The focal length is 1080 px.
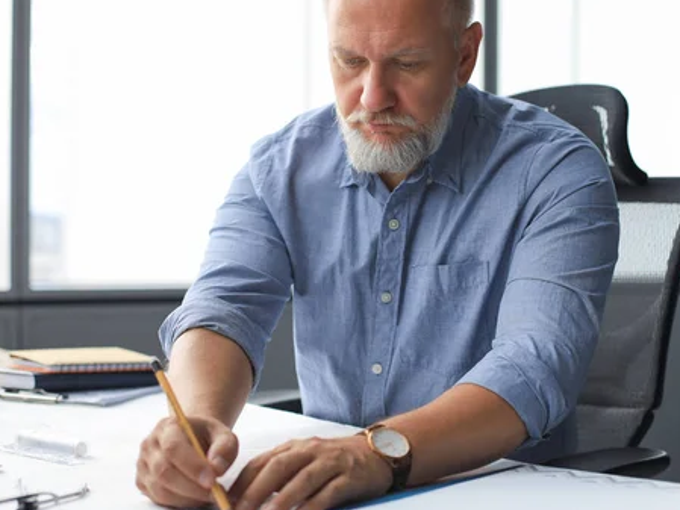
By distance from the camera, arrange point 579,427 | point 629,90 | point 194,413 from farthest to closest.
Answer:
point 629,90
point 579,427
point 194,413

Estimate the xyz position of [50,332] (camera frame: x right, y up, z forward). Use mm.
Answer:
(-762, -204, 2873)

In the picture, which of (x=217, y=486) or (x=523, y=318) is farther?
(x=523, y=318)

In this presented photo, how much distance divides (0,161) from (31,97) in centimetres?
19

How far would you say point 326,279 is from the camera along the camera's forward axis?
1771 mm

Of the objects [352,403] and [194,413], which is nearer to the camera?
[194,413]

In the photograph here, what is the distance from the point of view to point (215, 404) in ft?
4.60

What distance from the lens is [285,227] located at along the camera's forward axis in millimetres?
1793

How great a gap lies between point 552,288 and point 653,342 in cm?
53

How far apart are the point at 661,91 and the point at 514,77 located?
621mm

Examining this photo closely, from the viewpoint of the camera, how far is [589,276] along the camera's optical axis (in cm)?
148

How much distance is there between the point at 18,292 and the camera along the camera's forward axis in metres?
2.89

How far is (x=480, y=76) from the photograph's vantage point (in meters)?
3.67

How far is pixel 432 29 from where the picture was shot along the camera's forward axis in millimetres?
1584

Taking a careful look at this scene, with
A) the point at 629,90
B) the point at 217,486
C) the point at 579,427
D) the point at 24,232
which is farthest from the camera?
the point at 629,90

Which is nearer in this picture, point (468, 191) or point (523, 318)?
point (523, 318)

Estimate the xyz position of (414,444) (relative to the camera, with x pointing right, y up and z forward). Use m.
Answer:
(0.08, -0.20, 1.14)

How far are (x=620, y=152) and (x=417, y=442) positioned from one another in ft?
3.42

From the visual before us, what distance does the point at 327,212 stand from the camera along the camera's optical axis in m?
1.79

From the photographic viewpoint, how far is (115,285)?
3.06 meters

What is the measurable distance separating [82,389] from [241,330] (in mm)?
357

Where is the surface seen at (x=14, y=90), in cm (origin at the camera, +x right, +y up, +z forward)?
(-86, 44, 289)

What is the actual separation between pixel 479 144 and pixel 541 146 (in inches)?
4.2
